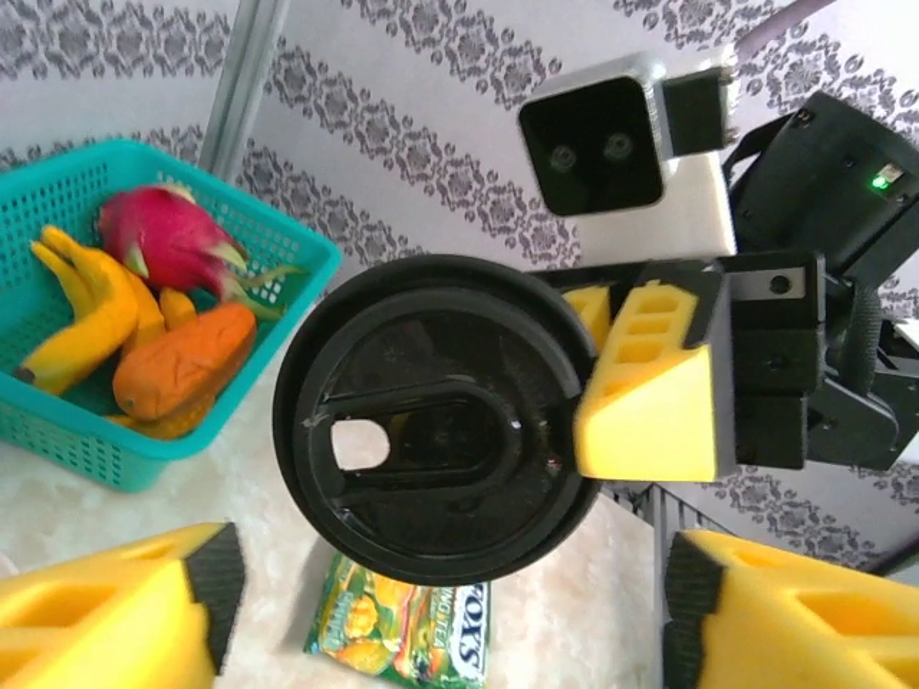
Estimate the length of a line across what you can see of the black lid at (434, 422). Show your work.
Real span: about 8.2 cm
Edge pixels: (429, 257), (440, 584)
Apparent span = sqrt((440 - 429)^2 + (584 - 257)^2) = 327 px
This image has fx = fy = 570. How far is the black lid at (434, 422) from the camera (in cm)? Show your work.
Distance = focal length * real span / apparent span = 570 * 8.2 / 327 = 14.3 cm
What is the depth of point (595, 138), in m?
0.173
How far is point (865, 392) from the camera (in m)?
0.238
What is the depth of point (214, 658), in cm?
8.4
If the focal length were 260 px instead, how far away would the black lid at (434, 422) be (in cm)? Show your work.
Distance = focal length * real span / apparent span = 260 * 8.2 / 327 = 6.5 cm
